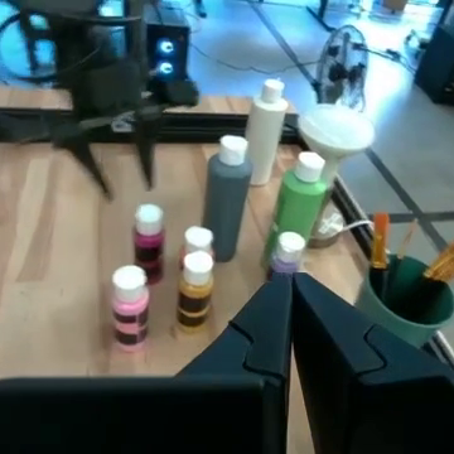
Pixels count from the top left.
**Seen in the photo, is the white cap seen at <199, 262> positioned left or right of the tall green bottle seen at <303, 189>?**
Left.

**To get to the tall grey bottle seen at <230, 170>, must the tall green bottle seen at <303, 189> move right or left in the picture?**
Left.

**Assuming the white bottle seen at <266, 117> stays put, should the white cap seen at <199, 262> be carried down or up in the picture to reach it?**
Up.

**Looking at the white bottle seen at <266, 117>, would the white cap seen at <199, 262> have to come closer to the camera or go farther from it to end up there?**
Farther.

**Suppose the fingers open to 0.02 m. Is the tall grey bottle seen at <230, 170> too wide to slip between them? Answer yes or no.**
Yes.

